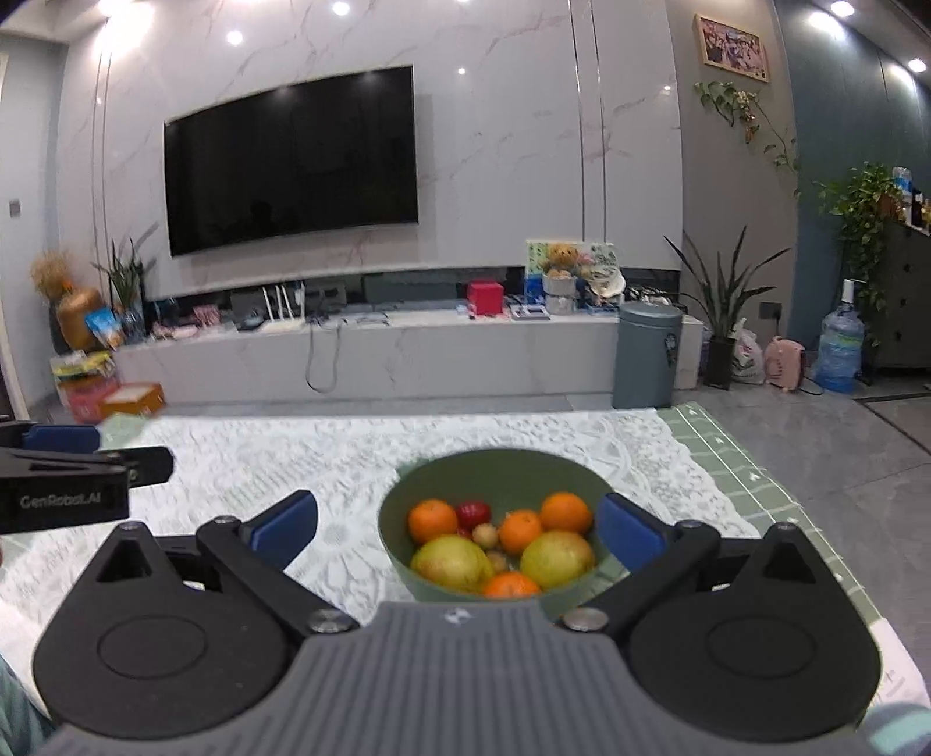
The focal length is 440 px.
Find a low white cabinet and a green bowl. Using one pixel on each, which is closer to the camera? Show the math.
Low white cabinet: pixel (379, 360), depth ≈ 172.3 cm
Green bowl: pixel (501, 466), depth ≈ 42.7 cm
Compare the depths: 42.7 < 172.3
Answer: green bowl
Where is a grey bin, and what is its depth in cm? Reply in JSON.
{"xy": [646, 355], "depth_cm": 146.1}
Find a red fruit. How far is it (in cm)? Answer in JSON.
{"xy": [473, 513], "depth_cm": 40.8}
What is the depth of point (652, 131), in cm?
157.8
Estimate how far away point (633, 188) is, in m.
1.689
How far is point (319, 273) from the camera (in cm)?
184.2
